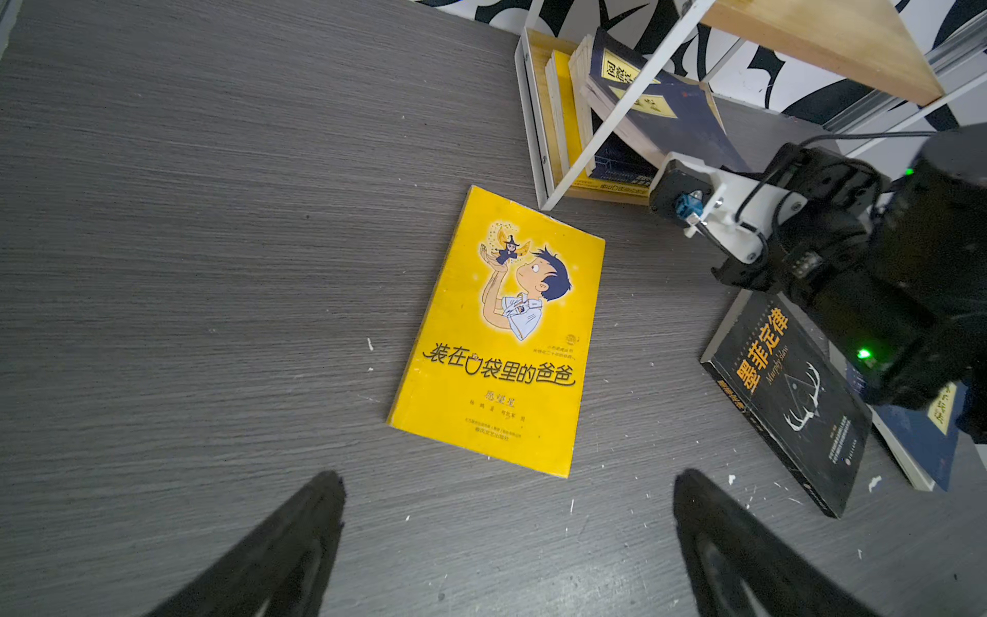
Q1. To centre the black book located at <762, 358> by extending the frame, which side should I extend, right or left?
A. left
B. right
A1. B

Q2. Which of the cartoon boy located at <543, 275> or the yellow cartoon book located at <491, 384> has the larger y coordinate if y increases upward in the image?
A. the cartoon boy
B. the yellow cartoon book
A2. A

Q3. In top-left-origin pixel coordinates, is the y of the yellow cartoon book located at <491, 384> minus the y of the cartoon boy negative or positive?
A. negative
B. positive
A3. B

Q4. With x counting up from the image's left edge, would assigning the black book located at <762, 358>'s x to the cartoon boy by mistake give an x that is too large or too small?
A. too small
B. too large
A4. B

